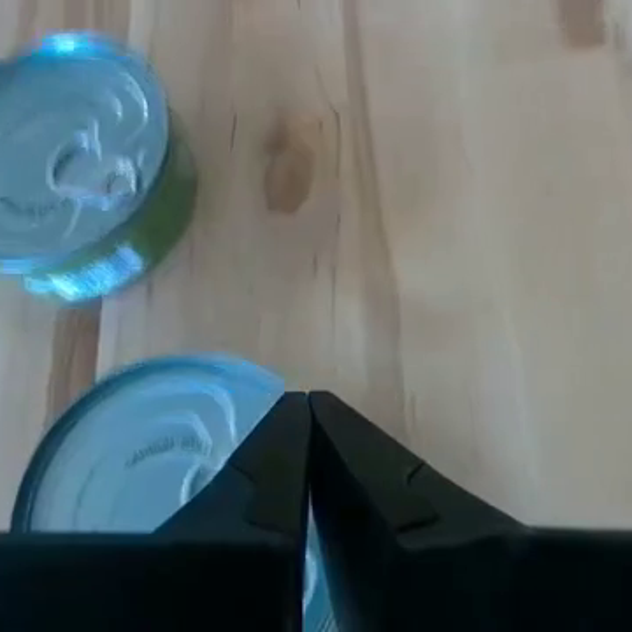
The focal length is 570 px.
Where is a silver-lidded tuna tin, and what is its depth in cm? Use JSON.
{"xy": [64, 181], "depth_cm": 17.9}
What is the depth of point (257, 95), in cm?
21.3
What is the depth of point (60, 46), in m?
0.193
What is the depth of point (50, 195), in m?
0.177
